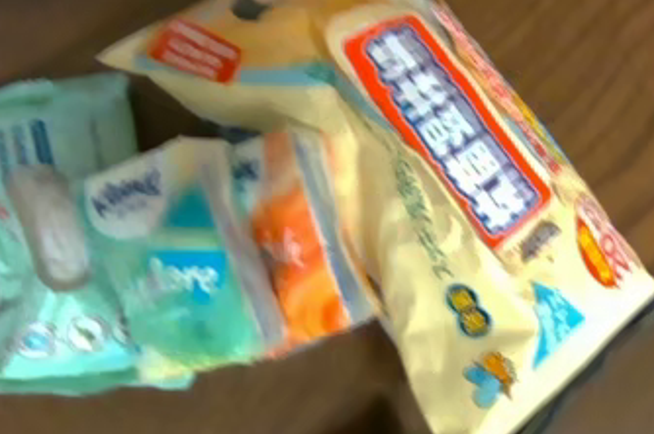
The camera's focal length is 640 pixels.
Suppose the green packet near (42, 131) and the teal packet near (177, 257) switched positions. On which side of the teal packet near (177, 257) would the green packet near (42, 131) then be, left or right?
right
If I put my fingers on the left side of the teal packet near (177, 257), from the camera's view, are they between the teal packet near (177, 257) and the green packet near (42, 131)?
yes
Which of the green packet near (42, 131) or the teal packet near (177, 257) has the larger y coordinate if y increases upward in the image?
the green packet
